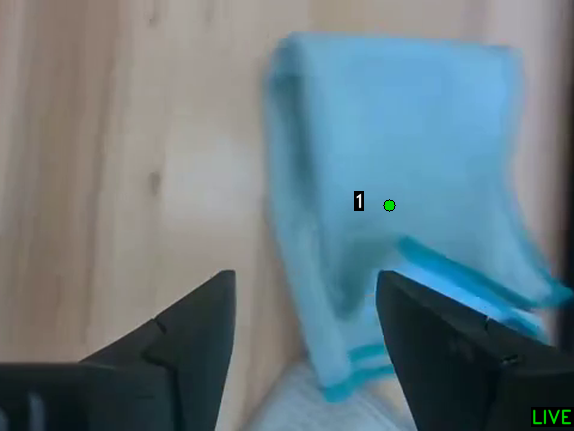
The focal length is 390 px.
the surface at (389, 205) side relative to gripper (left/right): right
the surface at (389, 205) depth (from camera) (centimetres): 21.0
